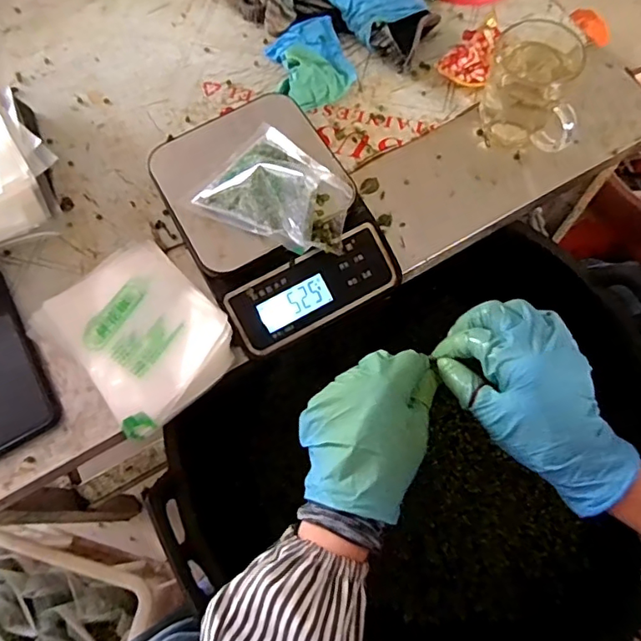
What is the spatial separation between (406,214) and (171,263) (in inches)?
8.68

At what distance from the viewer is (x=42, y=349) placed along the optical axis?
46.3 cm

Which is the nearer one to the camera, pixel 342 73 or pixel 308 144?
pixel 308 144

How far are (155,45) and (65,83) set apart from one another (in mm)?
104

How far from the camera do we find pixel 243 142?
0.470 m

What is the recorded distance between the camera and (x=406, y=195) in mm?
509

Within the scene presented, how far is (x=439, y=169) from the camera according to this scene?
1.705 feet

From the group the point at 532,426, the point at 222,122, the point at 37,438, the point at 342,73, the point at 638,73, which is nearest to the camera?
the point at 532,426

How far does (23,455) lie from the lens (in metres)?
0.438

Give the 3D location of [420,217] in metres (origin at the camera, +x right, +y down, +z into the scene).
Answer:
(0.094, -0.097, 0.501)

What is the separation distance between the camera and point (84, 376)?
0.456 metres

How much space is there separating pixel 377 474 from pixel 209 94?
429mm

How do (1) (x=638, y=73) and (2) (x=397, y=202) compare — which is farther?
(1) (x=638, y=73)

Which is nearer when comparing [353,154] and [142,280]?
[142,280]

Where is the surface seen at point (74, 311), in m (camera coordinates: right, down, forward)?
(-0.210, -0.007, 0.457)

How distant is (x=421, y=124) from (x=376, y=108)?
5.0 cm

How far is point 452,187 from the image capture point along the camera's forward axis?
51.2 centimetres

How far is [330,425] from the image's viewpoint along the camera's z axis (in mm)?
359

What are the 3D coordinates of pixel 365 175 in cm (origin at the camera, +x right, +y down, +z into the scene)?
(4.4, -14.1, 52.0)

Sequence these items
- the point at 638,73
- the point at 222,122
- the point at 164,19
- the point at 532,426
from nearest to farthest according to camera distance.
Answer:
the point at 532,426 → the point at 222,122 → the point at 164,19 → the point at 638,73

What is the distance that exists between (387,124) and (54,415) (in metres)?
0.411

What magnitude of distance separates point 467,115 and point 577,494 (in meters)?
0.377

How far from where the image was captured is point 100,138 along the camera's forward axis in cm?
54.6
